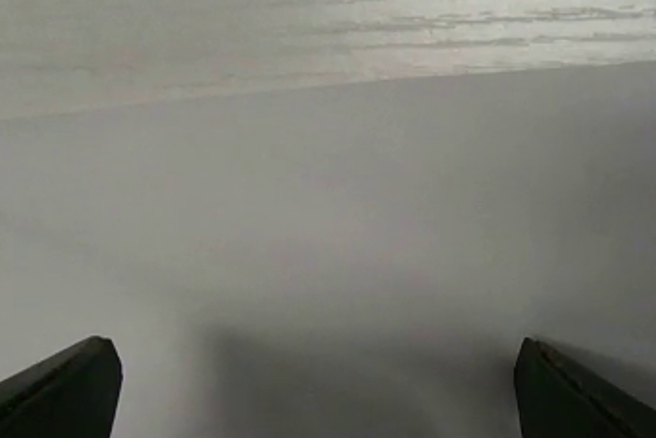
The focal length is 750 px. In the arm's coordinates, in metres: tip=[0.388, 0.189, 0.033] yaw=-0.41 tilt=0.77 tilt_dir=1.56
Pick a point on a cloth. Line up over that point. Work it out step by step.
Cloth: at (364, 247)
Spot straight below the gripper: (349, 336)
Offset right in the image: about 0.003 m
Offset up in the image: about 0.020 m
Image right, in the arm's axes = (cos(yaw), sin(yaw)) = (cos(-0.41), sin(-0.41)) = (0.917, -0.399)
Image up, in the arm's axes = (-sin(yaw), cos(yaw)) = (0.399, 0.917)
Move = offset right * image right + offset up * image up = 0.003 * (0.917, -0.399) + 0.020 * (0.399, 0.917) = (0.011, 0.017) m
Target = tip + move = (0.388, 0.189) + (0.011, 0.017) = (0.399, 0.206) m
Distance to move = sqrt(0.011^2 + 0.017^2) = 0.02025 m
Already lined up (within 0.02 m)? 0.02025 >= 0.02, so no
